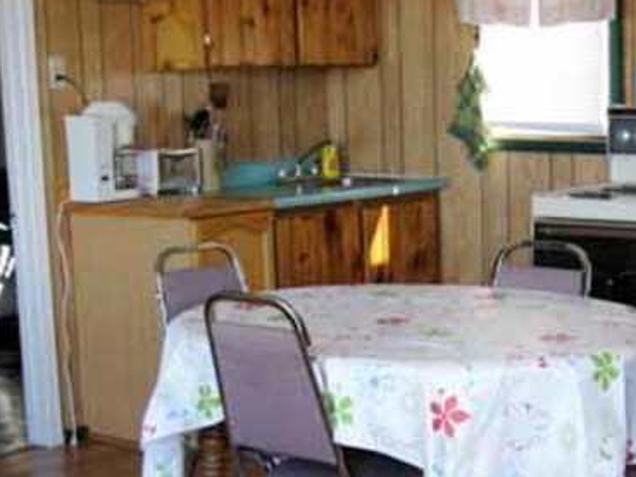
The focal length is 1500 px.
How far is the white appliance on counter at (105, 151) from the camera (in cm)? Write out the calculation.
Edge pixels: (101, 100), (101, 201)
Real span ~ 35.5 cm
Apparent span = 201 - 100 = 101 px
Depth = focal length * real span / apparent span = 1500 * 35.5 / 101 = 527.2 cm
